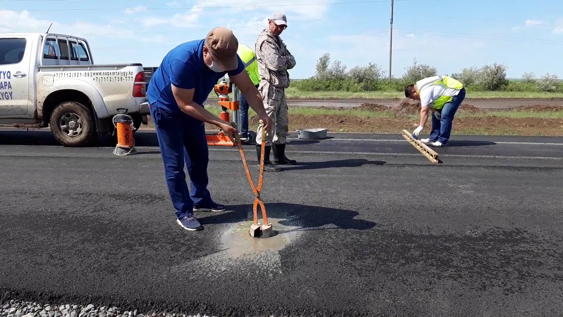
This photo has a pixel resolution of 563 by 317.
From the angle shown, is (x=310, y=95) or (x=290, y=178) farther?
(x=310, y=95)

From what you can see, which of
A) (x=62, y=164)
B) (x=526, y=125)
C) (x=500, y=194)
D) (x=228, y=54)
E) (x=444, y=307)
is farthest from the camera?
(x=526, y=125)

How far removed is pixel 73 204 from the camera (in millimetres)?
4570

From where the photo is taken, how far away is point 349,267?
3.07 metres

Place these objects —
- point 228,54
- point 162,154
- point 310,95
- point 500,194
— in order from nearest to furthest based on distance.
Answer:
point 228,54 < point 162,154 < point 500,194 < point 310,95

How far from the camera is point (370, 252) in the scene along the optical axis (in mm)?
3324

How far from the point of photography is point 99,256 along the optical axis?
3.28 metres

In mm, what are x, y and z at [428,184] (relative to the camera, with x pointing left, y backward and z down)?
(-1778, -5330, 314)

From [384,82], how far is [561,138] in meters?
34.9

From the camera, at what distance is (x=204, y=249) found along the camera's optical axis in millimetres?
3397

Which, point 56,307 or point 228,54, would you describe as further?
point 228,54

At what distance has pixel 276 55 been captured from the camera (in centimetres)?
590

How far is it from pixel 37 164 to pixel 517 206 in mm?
6366

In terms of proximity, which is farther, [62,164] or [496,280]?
[62,164]

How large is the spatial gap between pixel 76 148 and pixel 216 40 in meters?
5.77

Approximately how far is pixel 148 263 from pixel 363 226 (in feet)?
6.07

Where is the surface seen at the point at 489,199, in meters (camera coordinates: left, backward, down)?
(-2.23, -4.72, 0.44)

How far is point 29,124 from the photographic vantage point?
8.00 m

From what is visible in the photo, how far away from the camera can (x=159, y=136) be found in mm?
3747

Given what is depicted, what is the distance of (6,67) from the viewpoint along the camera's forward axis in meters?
7.69

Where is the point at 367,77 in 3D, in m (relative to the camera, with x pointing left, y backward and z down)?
(-8.31, -42.80, -7.88)

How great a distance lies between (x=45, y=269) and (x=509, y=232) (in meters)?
3.64

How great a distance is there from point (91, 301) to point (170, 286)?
18.6 inches
